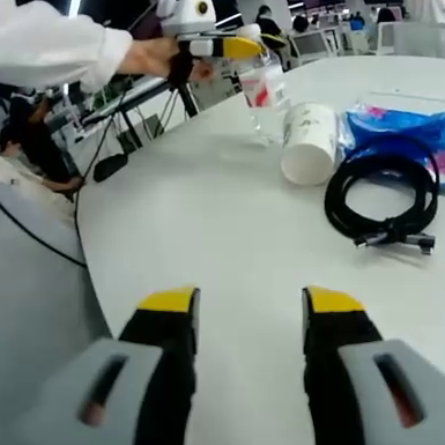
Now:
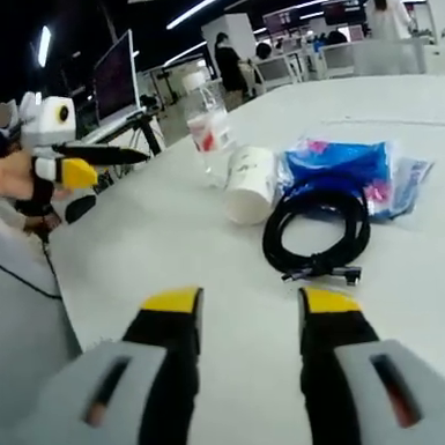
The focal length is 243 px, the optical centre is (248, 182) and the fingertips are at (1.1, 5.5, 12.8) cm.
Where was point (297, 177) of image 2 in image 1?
[359, 139]
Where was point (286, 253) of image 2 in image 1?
[355, 217]
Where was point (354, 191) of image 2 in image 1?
[420, 158]
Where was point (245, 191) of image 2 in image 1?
[309, 146]
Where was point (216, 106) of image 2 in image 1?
[271, 61]
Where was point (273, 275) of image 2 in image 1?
[339, 240]
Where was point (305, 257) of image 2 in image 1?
[378, 221]
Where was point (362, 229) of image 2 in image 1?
[433, 198]
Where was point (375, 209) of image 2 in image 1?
[441, 179]
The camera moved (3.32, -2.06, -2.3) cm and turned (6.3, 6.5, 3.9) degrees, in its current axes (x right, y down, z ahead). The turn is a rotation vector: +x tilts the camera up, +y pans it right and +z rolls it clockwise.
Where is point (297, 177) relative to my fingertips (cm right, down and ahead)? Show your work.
In image 1: (359, 139)
Lens distortion: too large to triangulate
Depth by eye ≈ 28.6 cm
Right of the camera ≈ 5.9 cm
Down from the camera ≈ -0.7 cm
Offset = (right, down, depth) − fingertips = (5.9, -0.7, 28.6) − (1.1, 5.5, 12.8) = (4.8, -6.2, 15.8) cm
Is that point where the fingertips would close? no
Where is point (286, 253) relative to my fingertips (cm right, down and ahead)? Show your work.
In image 1: (355, 217)
Lens distortion: too large to triangulate
Depth by eye ≈ 20.5 cm
Right of the camera ≈ 3.3 cm
Down from the camera ≈ 6.2 cm
Offset = (right, down, depth) − fingertips = (3.3, 6.2, 20.5) − (1.1, 5.5, 12.8) = (2.2, 0.7, 7.7) cm
Is that point where the fingertips would close? no
